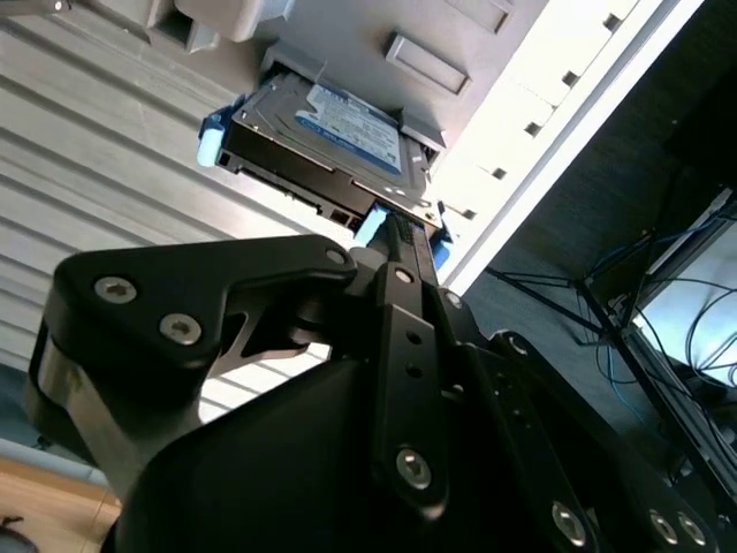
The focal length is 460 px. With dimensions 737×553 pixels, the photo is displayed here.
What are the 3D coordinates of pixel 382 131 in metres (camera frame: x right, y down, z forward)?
(0.009, -0.085, 0.272)

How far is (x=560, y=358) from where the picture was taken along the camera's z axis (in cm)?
154.3

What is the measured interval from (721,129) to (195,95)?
3.856 ft

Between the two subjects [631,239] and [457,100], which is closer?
[457,100]

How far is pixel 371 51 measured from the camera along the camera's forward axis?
300 mm

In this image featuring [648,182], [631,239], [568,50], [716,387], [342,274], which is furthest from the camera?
[716,387]

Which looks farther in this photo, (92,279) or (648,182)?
(648,182)

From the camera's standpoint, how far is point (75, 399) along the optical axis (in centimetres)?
7.6

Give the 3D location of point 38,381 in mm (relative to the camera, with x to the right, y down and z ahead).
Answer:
(-60, 20, 82)

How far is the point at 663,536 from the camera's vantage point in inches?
2.86

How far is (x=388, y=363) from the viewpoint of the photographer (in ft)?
0.270

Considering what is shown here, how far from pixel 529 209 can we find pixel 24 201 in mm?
411

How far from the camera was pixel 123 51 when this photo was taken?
30.9 cm

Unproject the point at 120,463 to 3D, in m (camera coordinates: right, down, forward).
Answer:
(-0.037, 0.028, 0.067)

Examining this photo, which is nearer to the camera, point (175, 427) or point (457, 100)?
point (175, 427)

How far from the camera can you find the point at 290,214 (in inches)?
14.68

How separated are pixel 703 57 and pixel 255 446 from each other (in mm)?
1344

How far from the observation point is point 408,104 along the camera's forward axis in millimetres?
317

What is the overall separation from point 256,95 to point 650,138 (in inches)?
47.93

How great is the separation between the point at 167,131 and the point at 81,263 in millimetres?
301

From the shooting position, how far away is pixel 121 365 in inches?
2.74

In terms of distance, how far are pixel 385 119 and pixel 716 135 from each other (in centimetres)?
109.3

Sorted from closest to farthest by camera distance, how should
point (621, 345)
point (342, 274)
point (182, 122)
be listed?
point (342, 274), point (182, 122), point (621, 345)
